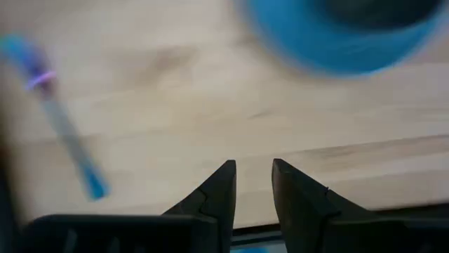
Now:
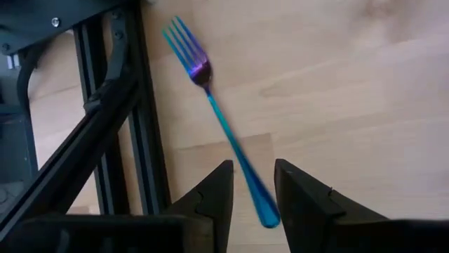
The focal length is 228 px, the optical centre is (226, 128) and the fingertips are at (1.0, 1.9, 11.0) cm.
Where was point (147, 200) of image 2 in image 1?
out of view
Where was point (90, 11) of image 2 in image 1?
out of view
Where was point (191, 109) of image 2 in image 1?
[31, 111]
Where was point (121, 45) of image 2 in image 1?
out of view
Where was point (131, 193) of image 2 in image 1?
out of view
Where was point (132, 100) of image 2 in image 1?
out of view
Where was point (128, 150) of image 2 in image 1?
out of view
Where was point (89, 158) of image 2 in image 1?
out of view
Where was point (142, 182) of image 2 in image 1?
out of view
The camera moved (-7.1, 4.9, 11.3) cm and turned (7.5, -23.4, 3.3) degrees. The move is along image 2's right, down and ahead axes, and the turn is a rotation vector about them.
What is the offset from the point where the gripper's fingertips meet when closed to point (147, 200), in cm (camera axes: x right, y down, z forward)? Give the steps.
In image 1: out of view, so can't triangulate
Estimated depth: about 21.6 cm
Right of the camera = (x - centre x) * depth / focal length = (147 - 226) * 21.6 / 228 = -7.5 cm
Down from the camera = (y - centre y) * depth / focal length = (200 - 128) * 21.6 / 228 = 6.8 cm
Offset = (right, down, depth) - fingertips = (-7.5, 6.8, 21.6) - (1.0, 1.9, 11.0) = (-8.5, 4.9, 10.6) cm
Between the fingers? no
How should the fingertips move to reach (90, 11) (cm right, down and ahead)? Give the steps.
In image 1: out of view, so can't triangulate
Estimated depth: about 22.3 cm
Right of the camera: about -13.5 cm
Down from the camera: about -11.6 cm
Offset = (right, down, depth) - fingertips = (-13.5, -11.6, 22.3) - (1.0, 1.9, 11.0) = (-14.5, -13.5, 11.3) cm
Between the fingers? no
